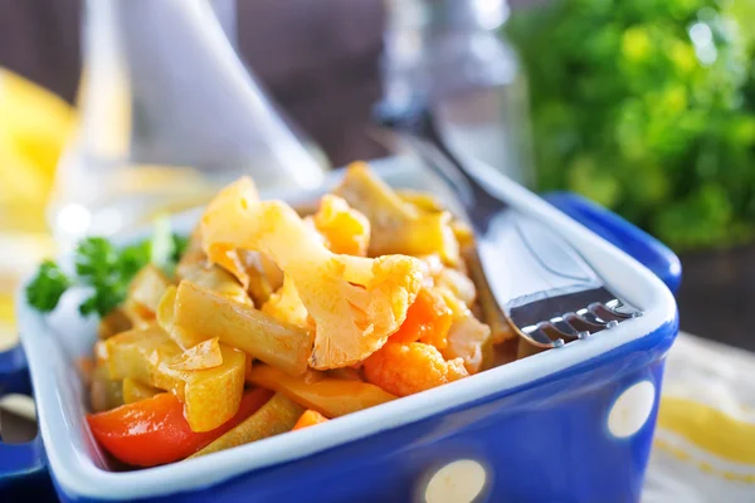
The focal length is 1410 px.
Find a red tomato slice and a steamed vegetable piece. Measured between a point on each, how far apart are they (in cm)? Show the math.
Red tomato slice: at (161, 429), depth: about 28.4 cm
Steamed vegetable piece: at (322, 278), depth: about 28.6 cm
Gap across the image: about 4.4 cm
Depth gap = 28.6 - 28.4 = 0.2 cm
Total distance = sqrt(gap across the image^2 + depth gap^2) = sqrt(4.4^2 + 0.2^2) = 4.4 cm
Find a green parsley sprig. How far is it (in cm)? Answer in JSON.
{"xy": [105, 270], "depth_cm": 34.7}
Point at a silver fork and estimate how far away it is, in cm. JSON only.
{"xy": [519, 252], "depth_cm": 32.2}
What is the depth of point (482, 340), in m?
0.295
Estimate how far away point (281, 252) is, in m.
0.293
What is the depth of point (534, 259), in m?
0.316
